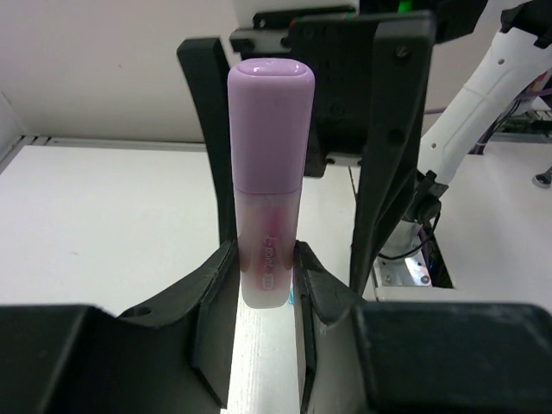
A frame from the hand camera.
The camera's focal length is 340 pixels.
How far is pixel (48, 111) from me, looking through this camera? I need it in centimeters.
It's 72.9 cm away.
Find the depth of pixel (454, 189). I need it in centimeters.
Estimated at 69.0 cm.
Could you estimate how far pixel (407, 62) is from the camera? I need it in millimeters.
Looks like 128 mm.
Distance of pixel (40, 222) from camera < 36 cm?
no
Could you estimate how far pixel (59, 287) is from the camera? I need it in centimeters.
The camera is 49.6 cm from pixel (59, 287).
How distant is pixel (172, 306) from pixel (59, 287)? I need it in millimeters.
Estimated: 523 mm.
